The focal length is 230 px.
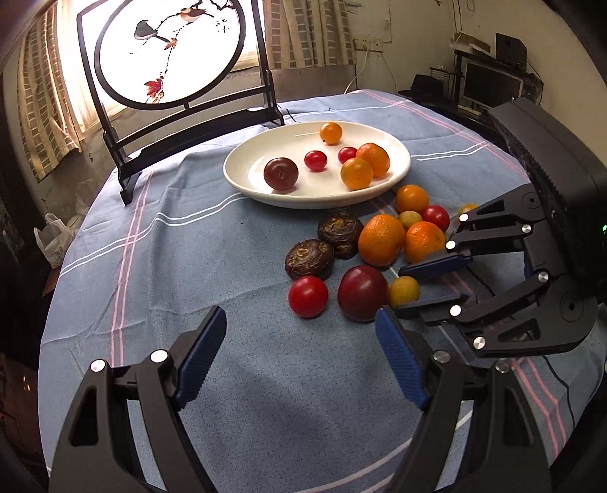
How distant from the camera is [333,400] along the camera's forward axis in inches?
4.99

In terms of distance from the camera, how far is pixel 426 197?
0.732 feet

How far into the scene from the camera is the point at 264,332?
0.17 metres

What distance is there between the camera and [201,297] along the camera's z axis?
19.3 centimetres

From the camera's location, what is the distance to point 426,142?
0.37m

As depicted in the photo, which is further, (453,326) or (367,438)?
(453,326)

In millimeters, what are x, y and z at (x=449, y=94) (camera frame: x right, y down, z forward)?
(1029, -1068, 1087)

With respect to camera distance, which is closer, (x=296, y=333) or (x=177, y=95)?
(x=296, y=333)

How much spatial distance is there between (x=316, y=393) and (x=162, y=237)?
233mm

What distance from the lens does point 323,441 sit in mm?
107

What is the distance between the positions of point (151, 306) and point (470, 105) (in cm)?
183.1

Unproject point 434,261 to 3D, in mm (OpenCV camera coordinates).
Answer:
(98, 8, 151)

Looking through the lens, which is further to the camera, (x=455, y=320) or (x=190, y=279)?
(x=190, y=279)

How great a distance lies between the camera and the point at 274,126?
1.487 feet

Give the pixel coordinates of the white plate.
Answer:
[247,182]

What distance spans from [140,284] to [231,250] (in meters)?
0.11

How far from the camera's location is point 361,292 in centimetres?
15.1

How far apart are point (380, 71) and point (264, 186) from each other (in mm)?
1292

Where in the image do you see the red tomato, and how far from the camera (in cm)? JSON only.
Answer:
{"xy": [308, 296], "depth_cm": 16.1}
